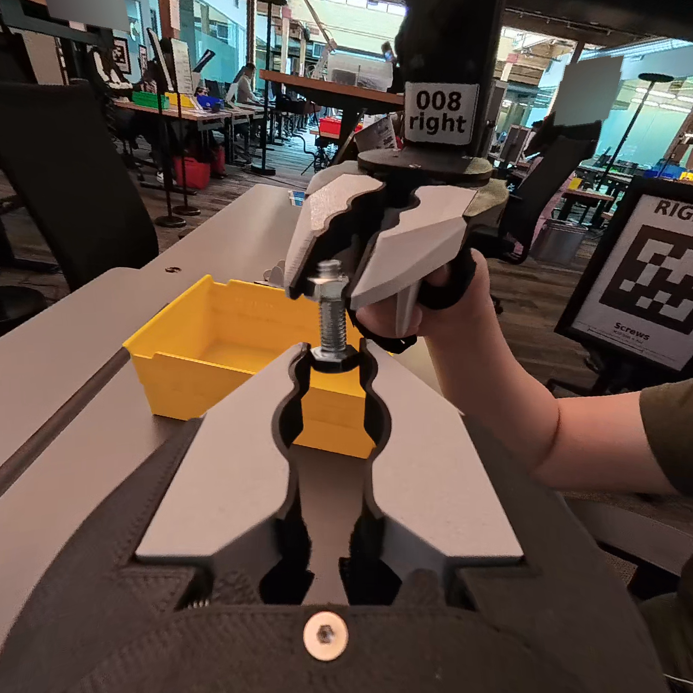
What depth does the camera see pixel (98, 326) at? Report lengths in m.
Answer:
0.572 m
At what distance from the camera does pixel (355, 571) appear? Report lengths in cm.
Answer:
30.6 cm
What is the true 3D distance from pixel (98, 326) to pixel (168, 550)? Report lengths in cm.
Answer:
62.5 cm
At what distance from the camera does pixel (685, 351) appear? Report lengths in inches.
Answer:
27.2 in
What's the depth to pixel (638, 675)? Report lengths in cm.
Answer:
4.7 cm
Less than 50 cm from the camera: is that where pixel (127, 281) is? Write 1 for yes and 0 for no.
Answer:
0
